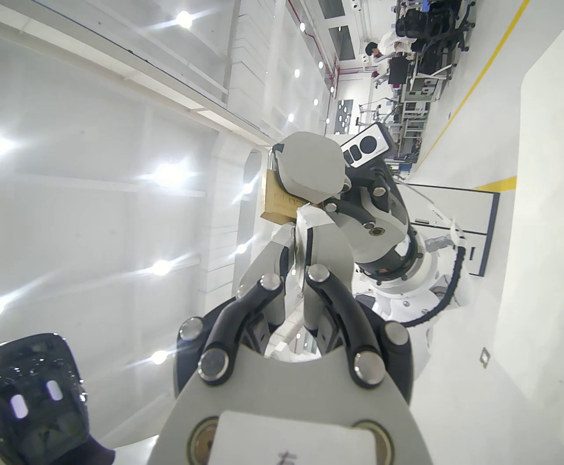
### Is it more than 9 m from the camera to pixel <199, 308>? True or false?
false

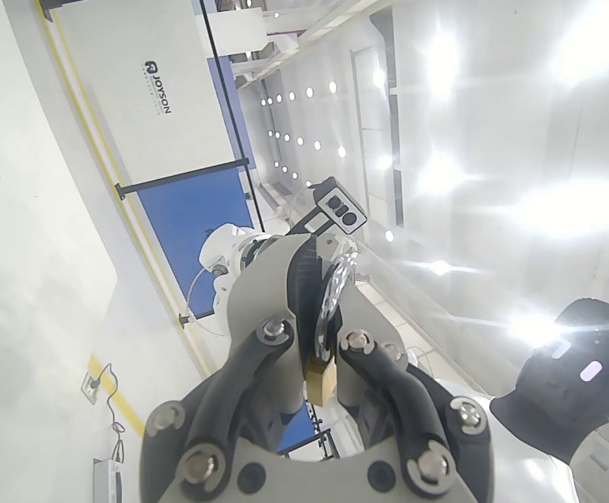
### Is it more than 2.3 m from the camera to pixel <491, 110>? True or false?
true

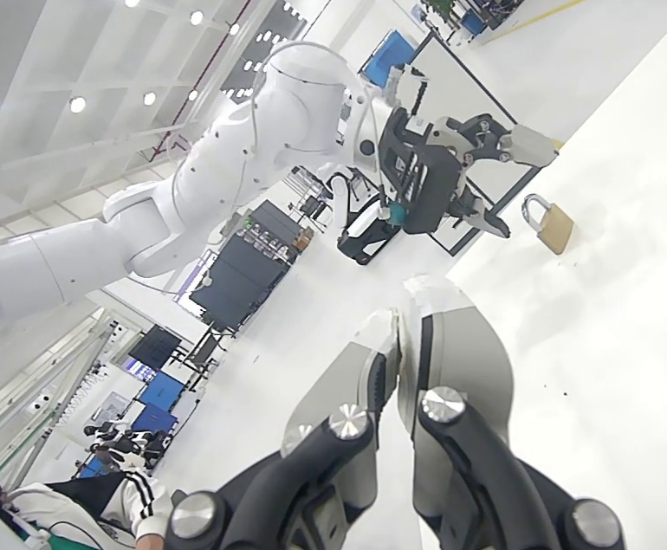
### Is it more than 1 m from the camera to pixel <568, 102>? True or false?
true

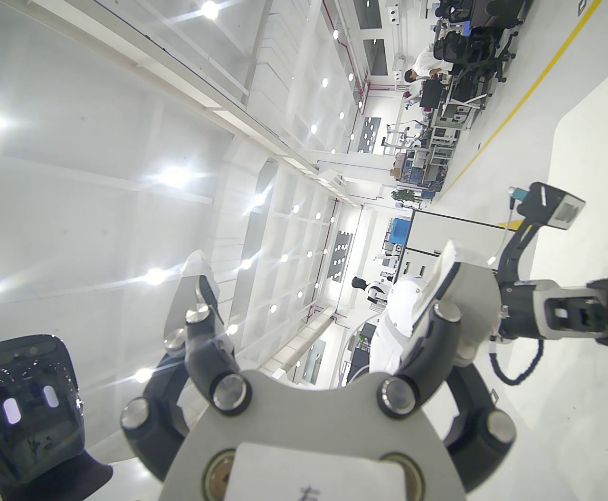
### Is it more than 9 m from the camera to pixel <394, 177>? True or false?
false

